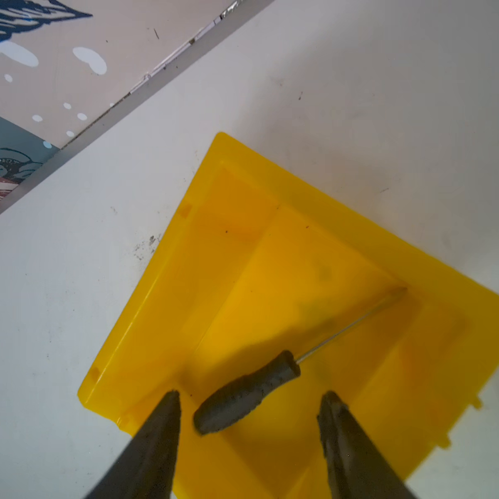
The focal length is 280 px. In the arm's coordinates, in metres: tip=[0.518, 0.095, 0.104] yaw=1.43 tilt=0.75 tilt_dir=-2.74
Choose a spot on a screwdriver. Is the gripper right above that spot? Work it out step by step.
Screwdriver: pixel (233, 401)
Going straight down, the gripper lands at: (306, 355)
Offset right in the image ≈ -0.038 m
Offset up in the image ≈ -0.024 m
Image right, in the arm's axes = (cos(yaw), sin(yaw)) = (cos(1.43), sin(1.43)) = (0.140, 0.990)
Image up, in the arm's axes = (-sin(yaw), cos(yaw)) = (-0.990, 0.140)
Move = offset right × image right + offset up × image up = -0.038 × (0.140, 0.990) + (-0.024) × (-0.990, 0.140) = (0.018, -0.041) m
Goal = tip + move = (0.518, 0.095) + (0.018, -0.041) = (0.536, 0.054) m
Length of the move = √(0.018² + (-0.041)²) = 0.045 m
Lined up (within 0.02 m)? 0.045 ≥ 0.02, so no
